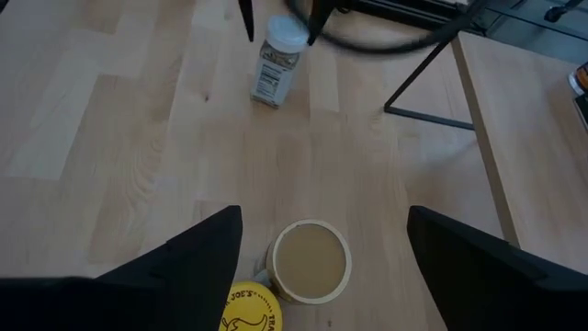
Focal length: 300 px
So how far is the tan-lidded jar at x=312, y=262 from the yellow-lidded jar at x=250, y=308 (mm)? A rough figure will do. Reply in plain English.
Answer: That's roughly 52 millimetres.
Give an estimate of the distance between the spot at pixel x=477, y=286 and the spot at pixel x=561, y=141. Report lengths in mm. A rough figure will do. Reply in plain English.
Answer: I get 305 millimetres.
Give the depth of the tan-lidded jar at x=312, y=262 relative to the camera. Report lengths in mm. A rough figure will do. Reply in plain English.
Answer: I'd say 211 millimetres.
